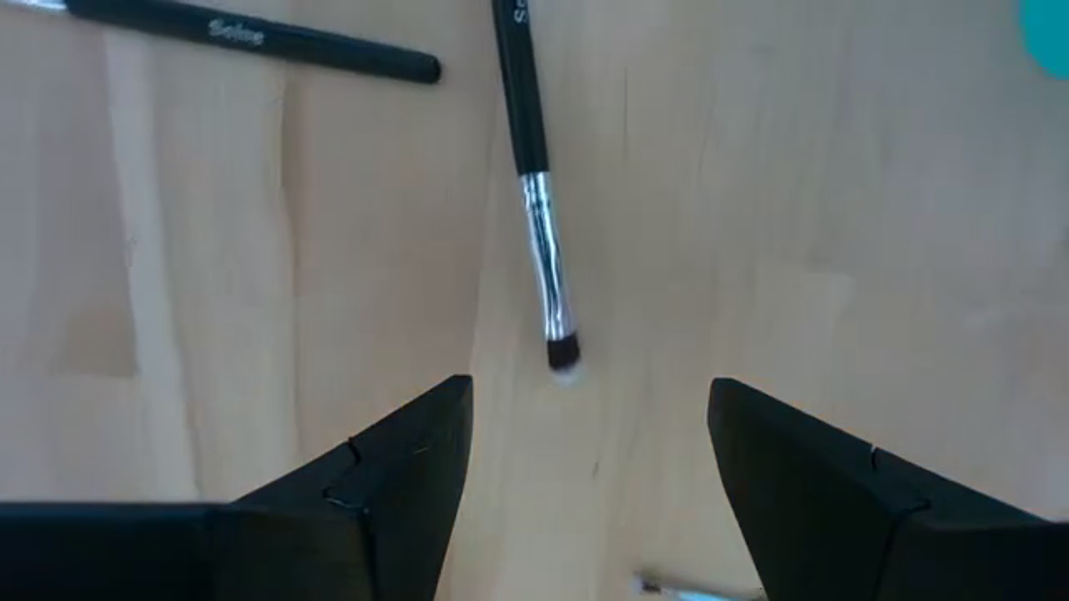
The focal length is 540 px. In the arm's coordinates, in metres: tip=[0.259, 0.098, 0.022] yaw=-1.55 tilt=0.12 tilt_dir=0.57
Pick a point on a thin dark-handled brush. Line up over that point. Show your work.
Thin dark-handled brush: at (535, 184)
Spot straight below the gripper: (586, 346)
Offset right in the picture ~ -0.013 m
Offset up in the picture ~ 0.042 m
Picture right, in the arm's axes = (cos(yaw), sin(yaw)) = (cos(-1.55), sin(-1.55)) = (0.021, -1.000)
Picture up, in the arm's axes = (-sin(yaw), cos(yaw)) = (1.000, 0.021)
Move = offset right * picture right + offset up * picture up = -0.013 * (0.021, -1.000) + 0.042 * (1.000, 0.021) = (0.042, 0.014) m
New position = tip + move = (0.259, 0.098) + (0.042, 0.014) = (0.301, 0.112) m
Length of the move = sqrt(0.042**2 + 0.014**2) = 0.044 m
Lined up before moving (within 0.02 m)? 0.044 >= 0.02, so no
